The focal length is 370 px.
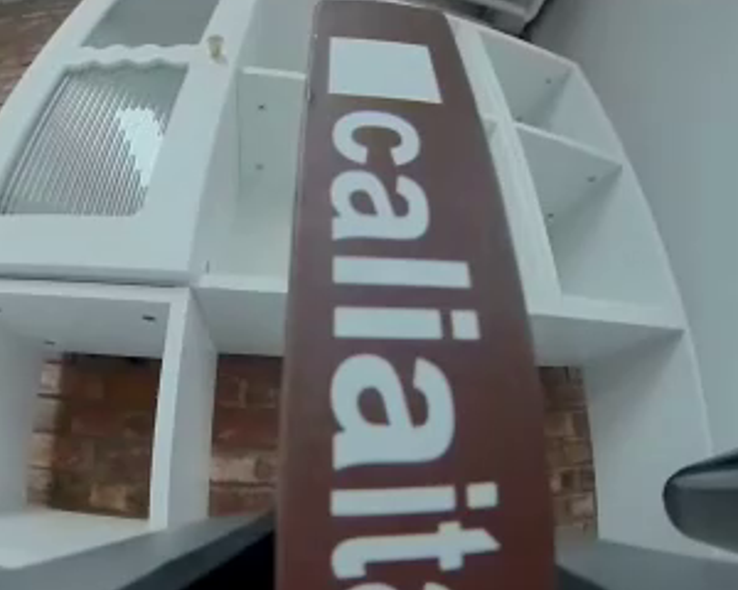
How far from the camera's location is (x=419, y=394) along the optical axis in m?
0.069

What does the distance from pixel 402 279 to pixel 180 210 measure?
31.5 centimetres

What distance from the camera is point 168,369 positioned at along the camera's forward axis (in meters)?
0.281

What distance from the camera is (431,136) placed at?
0.096 m

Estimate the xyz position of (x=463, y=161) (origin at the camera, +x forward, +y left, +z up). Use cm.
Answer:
(9.3, -2.5, 3.5)

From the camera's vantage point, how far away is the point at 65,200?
1.009ft

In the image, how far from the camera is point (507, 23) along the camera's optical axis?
4.245 feet

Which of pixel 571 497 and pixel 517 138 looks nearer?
pixel 517 138

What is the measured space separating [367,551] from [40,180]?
46.3 cm

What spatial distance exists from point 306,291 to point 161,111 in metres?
0.435

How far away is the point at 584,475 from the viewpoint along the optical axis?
0.675m

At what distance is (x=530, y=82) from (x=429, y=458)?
949 millimetres

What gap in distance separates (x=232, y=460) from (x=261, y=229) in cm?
39.0

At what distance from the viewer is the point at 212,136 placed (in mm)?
365

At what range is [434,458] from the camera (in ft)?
0.211

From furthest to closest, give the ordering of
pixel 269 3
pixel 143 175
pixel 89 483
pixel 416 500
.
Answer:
pixel 269 3 > pixel 89 483 > pixel 143 175 > pixel 416 500

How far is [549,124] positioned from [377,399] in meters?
0.960

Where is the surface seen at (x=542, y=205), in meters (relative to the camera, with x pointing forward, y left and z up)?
(0.733, -0.360, 0.189)

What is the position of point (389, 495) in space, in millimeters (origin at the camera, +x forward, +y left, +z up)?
(61, -4, -36)

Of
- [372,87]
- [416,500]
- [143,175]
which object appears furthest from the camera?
[143,175]

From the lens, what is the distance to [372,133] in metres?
0.094

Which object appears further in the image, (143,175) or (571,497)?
(571,497)
